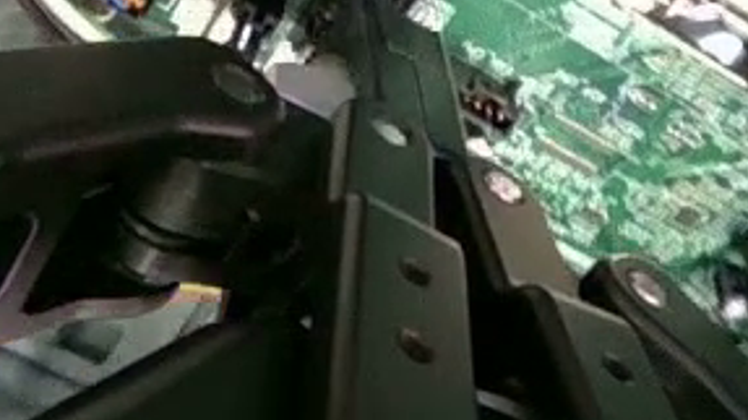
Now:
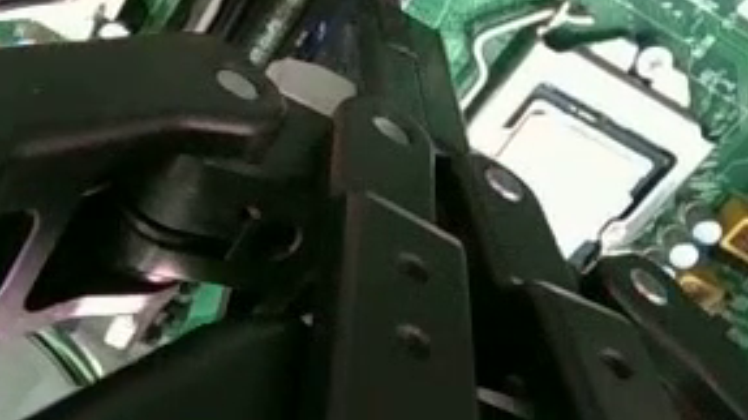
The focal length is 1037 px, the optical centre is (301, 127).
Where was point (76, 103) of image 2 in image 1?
on the gripper
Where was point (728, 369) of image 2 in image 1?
on the gripper
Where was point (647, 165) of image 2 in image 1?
out of view
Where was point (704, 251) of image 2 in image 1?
out of view
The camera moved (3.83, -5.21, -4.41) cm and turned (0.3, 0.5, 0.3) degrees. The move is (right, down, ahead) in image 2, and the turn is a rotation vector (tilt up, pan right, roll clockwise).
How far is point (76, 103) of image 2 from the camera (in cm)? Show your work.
In image 1: it moves with the camera, so can't triangulate
Depth ≈ 10.1 cm
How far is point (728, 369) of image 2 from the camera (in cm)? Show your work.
In image 1: it moves with the camera, so can't triangulate
Depth ≈ 11.4 cm
